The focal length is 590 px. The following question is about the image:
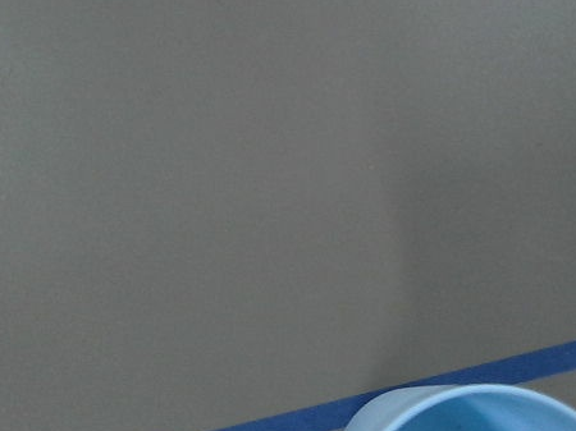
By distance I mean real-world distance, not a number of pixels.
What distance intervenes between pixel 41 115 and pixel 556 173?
0.691 feet

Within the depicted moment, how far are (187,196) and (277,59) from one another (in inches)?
2.67

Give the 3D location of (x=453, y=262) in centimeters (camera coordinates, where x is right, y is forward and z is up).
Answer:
(6.5, 23.1, -1.9)

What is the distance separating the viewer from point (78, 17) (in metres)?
0.252

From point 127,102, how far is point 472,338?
0.167 meters

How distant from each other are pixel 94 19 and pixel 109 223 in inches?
3.45

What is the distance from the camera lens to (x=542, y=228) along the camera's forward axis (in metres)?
0.230

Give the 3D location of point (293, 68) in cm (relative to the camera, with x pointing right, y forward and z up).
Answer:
(0.2, 24.5, 6.1)

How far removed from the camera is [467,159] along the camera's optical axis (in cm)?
23.6

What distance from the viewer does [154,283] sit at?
0.236 metres

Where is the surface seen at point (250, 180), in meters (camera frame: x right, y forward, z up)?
(-0.015, 0.239, 0.014)

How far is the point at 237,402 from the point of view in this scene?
0.228 meters

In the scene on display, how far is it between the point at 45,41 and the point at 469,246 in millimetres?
194

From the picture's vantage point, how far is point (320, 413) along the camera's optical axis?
22.6 centimetres

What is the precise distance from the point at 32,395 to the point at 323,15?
18.9 centimetres

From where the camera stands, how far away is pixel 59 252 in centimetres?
24.0

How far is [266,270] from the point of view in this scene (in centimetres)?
23.4

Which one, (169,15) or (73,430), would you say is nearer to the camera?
(73,430)

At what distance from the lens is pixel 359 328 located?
0.752 feet

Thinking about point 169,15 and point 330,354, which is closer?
point 330,354
